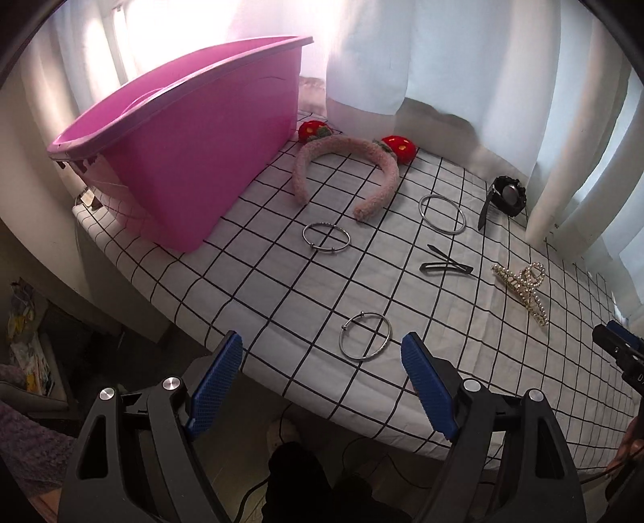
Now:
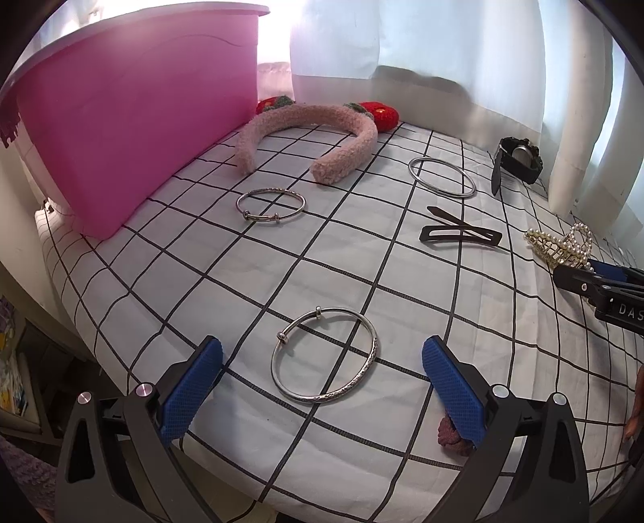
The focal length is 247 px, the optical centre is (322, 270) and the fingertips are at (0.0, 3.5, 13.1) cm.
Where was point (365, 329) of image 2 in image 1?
[385, 323]
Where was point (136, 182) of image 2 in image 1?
[213, 206]
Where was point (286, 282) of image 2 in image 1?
[343, 295]
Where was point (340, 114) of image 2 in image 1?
[369, 149]
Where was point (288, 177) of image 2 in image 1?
[334, 212]
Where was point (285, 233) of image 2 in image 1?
[338, 261]
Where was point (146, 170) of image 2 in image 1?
[222, 197]
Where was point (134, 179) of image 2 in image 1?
[213, 205]
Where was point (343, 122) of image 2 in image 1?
[371, 155]
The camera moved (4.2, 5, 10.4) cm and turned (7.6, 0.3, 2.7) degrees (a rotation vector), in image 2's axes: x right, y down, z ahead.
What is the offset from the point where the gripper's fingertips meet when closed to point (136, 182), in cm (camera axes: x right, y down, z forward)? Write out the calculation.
Same point in image 1: (213, 206)
Lens distortion: too large to triangulate
Depth ≈ 17.1 cm
Right of the camera ≈ -17.4 cm
Down from the camera ≈ -8.2 cm
Offset = (right, down, depth) - fingertips = (-17.4, -8.2, 17.1) - (0.0, 3.5, 13.1) = (-17.4, -11.7, 4.0) cm
Between the fingers? no
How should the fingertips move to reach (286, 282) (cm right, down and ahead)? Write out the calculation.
Same point in image 1: (343, 295)
Lens distortion: small
Without the rotation = (343, 295) rotated by (-7.6, -0.3, -2.7) degrees = (344, 328)
Parallax in x = 344 - 286 = 58 px
Pixels from centre = 344 - 322 = 22 px
Depth = (focal length * move right - pixels from centre * move ahead) / parallax = (247 * 4.2 - 22 * 10.4) / 58 = (1037.4 - 228.8) / 58 = 808.6 / 58 = 13.9 cm
Right of the camera = (x - centre x) * depth / focal length = (286 - 322) * 13.9 / 247 = -2.0 cm
Down from the camera = (y - centre y) * depth / focal length = (282 - 270) * 13.9 / 247 = 0.7 cm
Offset = (right, down, depth) - fingertips = (-2.0, 0.7, 13.9) - (0.0, 3.5, 13.1) = (-2.0, -2.8, 0.8) cm
Between the fingers? no
